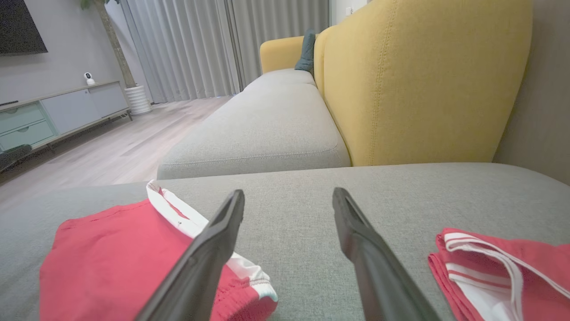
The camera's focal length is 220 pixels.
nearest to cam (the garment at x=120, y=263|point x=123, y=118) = The garment at x=120, y=263.
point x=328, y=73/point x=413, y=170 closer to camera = Point x=413, y=170.
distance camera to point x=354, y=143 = 57 centimetres.
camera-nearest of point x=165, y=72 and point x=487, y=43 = Point x=487, y=43.
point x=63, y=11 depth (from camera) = 223 centimetres.
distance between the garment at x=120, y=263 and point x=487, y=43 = 64 centimetres.
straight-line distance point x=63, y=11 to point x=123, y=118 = 127 centimetres.
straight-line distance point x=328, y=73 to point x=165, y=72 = 348 centimetres.
